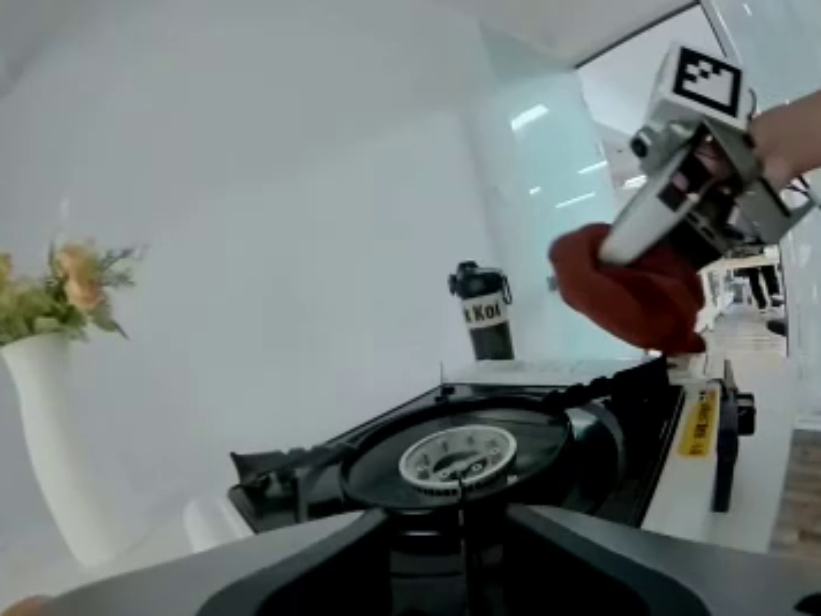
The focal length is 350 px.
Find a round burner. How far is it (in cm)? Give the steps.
Position in the image: (462, 451)
Edges: (413, 483), (505, 431)
Size in pixels = √((505 − 413)² + (483 − 431)²) = 106 px
Real size ≈ 5.5 cm
Distance from the camera = focal length × real size ÷ size in pixels = 350 × 5.5 ÷ 106 = 18.2 cm
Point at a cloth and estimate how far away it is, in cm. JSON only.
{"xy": [633, 294], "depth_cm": 23.0}
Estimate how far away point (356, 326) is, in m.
1.081
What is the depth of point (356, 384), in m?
1.077
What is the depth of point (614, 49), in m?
1.676
